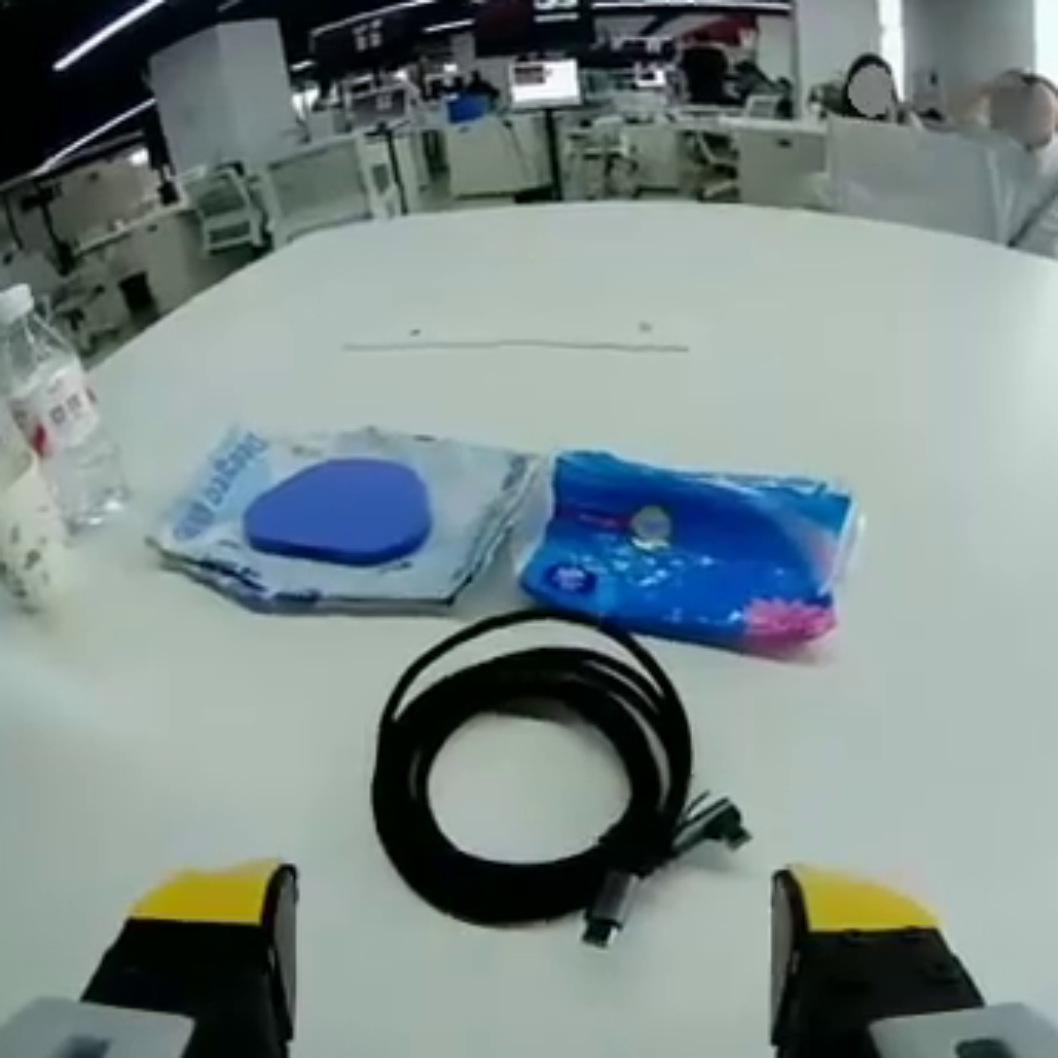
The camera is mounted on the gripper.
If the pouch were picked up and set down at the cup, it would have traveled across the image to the left.
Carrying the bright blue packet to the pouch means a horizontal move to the left in the frame.
